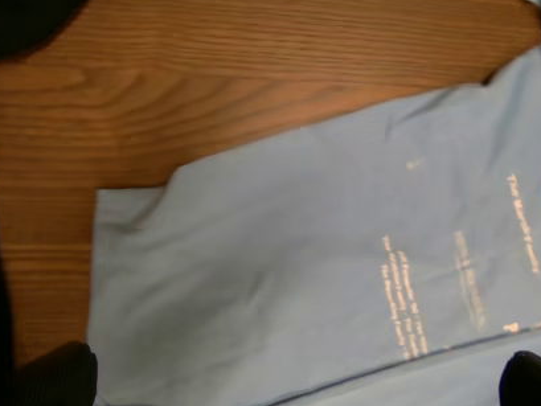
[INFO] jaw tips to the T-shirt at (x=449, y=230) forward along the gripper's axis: 24 centimeters
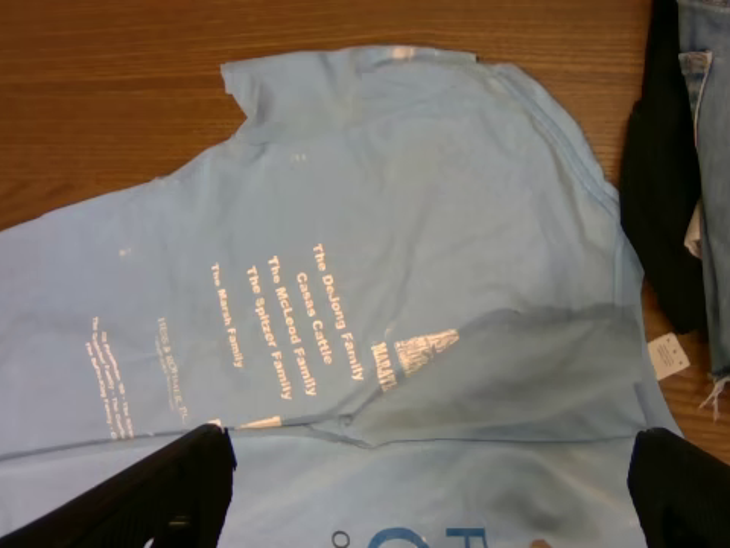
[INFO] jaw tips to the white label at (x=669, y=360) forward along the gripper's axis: 22 centimeters
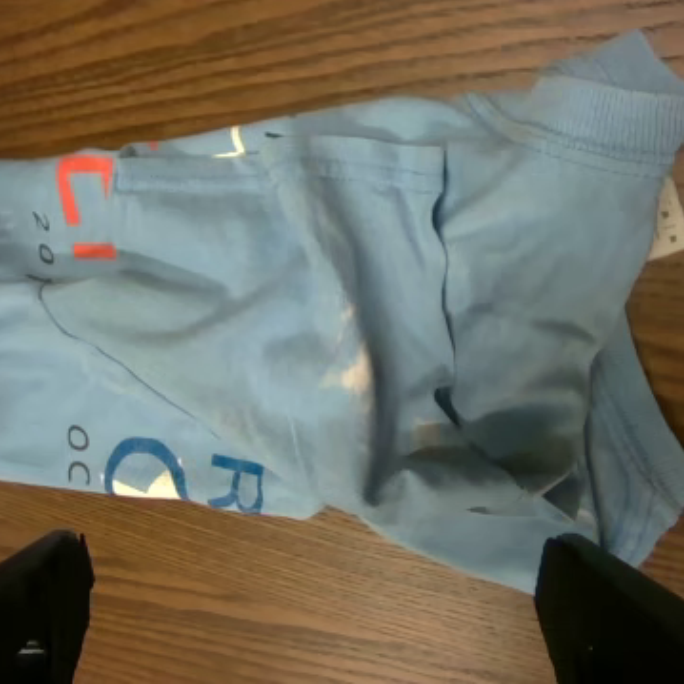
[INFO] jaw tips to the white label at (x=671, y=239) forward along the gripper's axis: 14 centimeters
